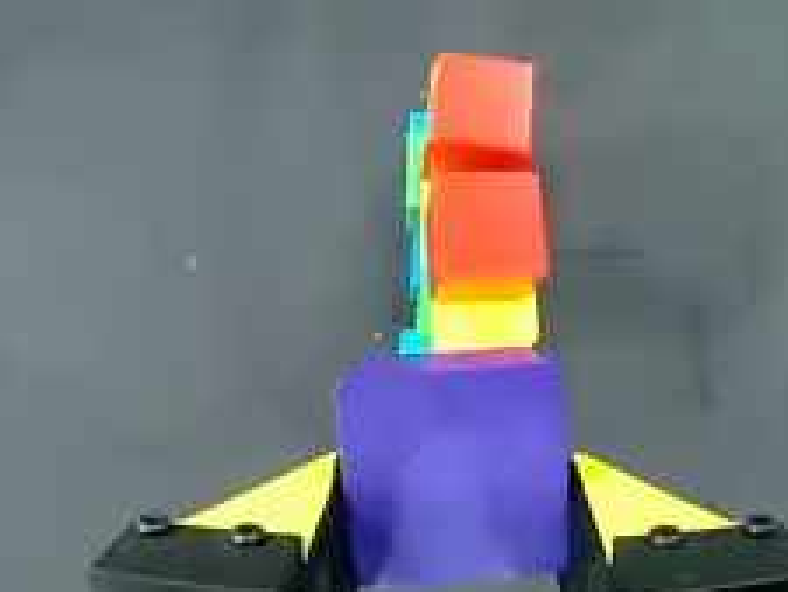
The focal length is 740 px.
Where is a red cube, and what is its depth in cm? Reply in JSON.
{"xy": [481, 96], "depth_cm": 21.3}
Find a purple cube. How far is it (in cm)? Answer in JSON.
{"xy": [450, 439], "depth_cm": 10.3}
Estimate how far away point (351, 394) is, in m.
0.103
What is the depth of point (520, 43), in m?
0.363
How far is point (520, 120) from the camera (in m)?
0.211
